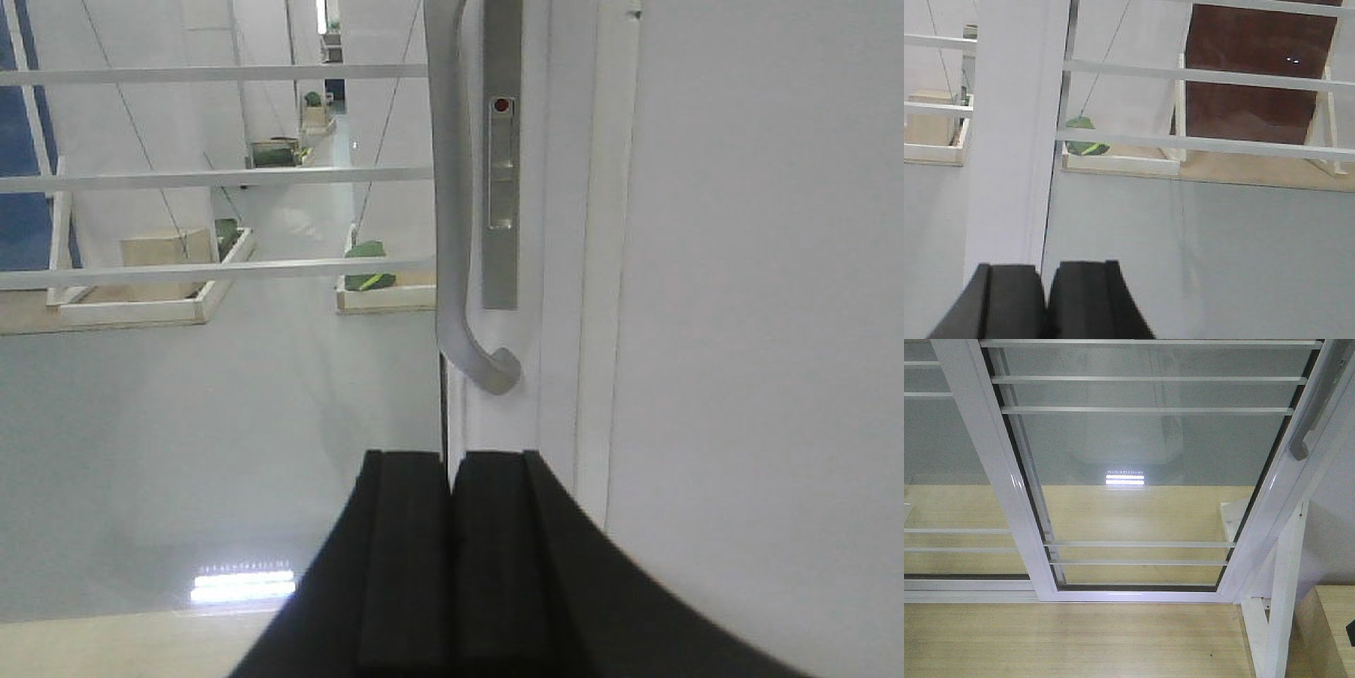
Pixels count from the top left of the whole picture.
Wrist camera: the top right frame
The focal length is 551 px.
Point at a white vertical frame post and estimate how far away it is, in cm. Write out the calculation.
Pixel: (1021, 97)
Edge pixels: (975, 96), (1059, 103)
Size in pixels = sqrt((1059 - 975)^2 + (103 - 96)^2) = 84 px
Real size ≈ 7.5 cm
Distance = focal length * real size / size in pixels = 551 * 7.5 / 84 = 49.2 cm
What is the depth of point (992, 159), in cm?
51.4
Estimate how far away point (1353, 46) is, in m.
0.51
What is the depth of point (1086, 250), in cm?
56.7
